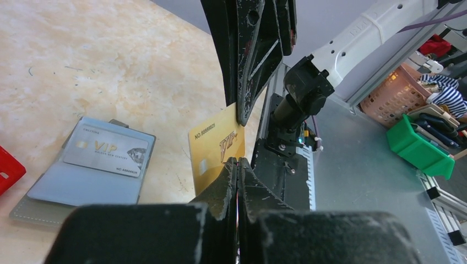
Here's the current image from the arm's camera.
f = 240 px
Does nudging the silver-grey credit card @ 101,149 on its right side, as the camera sees it, move it closer or farther, relative to the gold card @ 216,137? Answer: Farther.
Within the frame, could more equal-width items be lined up side by side to the right of the silver-grey credit card @ 101,149 than to its left? Answer: Yes.
Would a depth camera at this viewpoint give the silver-grey credit card @ 101,149 a lesser depth reading than the gold card @ 216,137? Answer: No.
If the only one of the silver-grey credit card @ 101,149 and the gold card @ 216,137 left unmoved is the one nearest the lens, is the silver-grey credit card @ 101,149 left unmoved? Answer: No.
